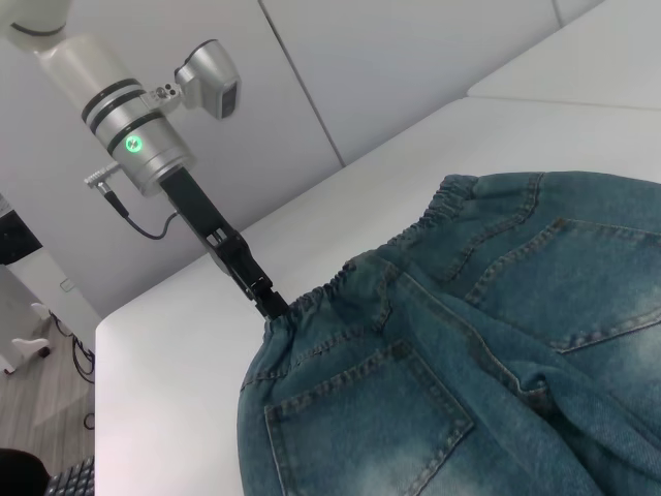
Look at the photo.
Measured from the camera, the waistband near (x=341, y=280) is 523 mm away.
From where the picture was taken, the spot at (x=585, y=76) is about 737 mm away.
From where the picture was taken, the spot at (x=397, y=272) is about 483 mm away.
The waistband near (x=341, y=280) lies at a distance from the spot at (x=460, y=327) of about 150 mm.
Taking the spot at (x=190, y=113) as the reference, the spot at (x=26, y=417) is farther away by 1805 mm.
When the spot at (x=485, y=70) and the spot at (x=460, y=327) are compared by camera distance, the farther is the spot at (x=485, y=70).
The distance from the camera to the spot at (x=569, y=255) is 432 mm.
